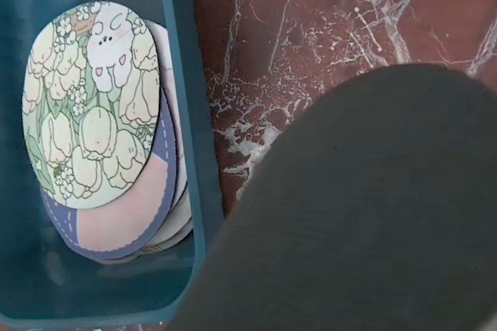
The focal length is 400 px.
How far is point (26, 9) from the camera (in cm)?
44.0
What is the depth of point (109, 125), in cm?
34.6
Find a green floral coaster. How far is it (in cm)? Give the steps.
Position in the image: (90, 91)
Edge pixels: (91, 3), (91, 208)
Size in the image = 208 − 3 = 205 px
True size ≈ 17.7 cm
Depth = focal length × true size / size in the image = 400 × 17.7 / 205 = 34.5 cm
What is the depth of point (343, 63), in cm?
29.9
